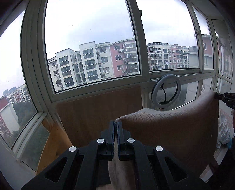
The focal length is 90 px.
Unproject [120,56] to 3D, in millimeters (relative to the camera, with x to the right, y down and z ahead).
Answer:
(28, -242, 481)

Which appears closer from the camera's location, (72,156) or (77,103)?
(72,156)

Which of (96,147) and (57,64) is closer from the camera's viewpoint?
(96,147)

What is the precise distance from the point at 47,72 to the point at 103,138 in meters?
0.534

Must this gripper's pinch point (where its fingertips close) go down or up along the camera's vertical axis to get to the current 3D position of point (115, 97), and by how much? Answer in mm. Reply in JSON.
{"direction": "up", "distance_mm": 43}

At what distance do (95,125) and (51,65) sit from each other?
46.0 centimetres

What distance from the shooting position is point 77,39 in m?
0.387

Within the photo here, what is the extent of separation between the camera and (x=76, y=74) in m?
0.469

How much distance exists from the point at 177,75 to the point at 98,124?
686 millimetres

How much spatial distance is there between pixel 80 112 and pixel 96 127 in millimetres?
133

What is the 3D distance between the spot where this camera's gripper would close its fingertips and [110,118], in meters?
0.419

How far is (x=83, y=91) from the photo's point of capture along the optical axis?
480 mm

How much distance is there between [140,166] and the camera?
4.7cm

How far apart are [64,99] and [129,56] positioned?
46.1 centimetres

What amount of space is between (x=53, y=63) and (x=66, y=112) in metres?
0.311

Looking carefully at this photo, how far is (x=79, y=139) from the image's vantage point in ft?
1.754

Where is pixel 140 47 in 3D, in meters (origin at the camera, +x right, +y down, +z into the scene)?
(0.142, -0.304, 0.457)

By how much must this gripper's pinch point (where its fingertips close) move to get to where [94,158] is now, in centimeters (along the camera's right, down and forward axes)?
(-1.6, 1.0, -7.5)

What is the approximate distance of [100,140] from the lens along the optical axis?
77 mm

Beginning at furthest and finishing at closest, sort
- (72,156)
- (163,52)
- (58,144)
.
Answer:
(163,52)
(58,144)
(72,156)

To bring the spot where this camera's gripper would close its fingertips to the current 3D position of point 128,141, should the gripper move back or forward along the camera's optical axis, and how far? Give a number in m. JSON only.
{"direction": "back", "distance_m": 0.054}

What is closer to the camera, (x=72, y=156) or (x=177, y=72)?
(x=72, y=156)

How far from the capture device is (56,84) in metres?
0.457

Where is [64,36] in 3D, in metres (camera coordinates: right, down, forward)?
(-0.293, -0.354, 0.355)

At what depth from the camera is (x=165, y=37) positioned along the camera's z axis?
486 mm

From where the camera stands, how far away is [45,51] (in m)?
0.353

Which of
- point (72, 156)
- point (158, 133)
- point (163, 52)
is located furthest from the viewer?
point (163, 52)
